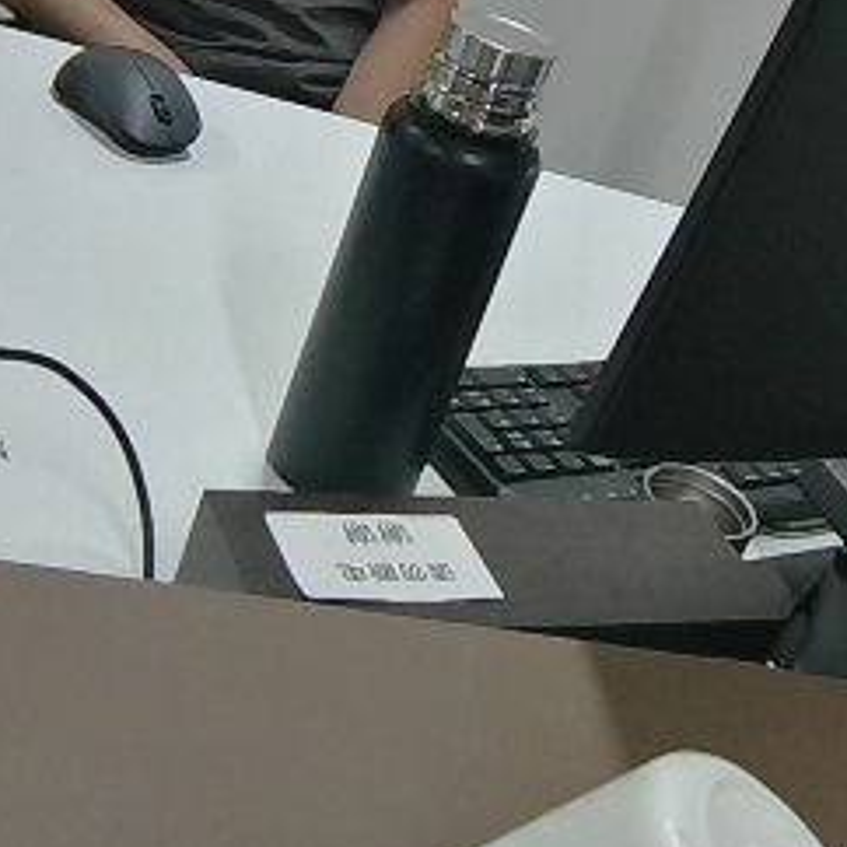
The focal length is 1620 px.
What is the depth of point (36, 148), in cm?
92.7
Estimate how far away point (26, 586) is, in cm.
45.3
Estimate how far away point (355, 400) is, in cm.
70.3
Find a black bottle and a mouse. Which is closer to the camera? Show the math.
Black bottle: at (449, 176), depth ~ 66.2 cm
Mouse: at (131, 96), depth ~ 98.3 cm
Depths: 66.2 < 98.3
Closer: black bottle
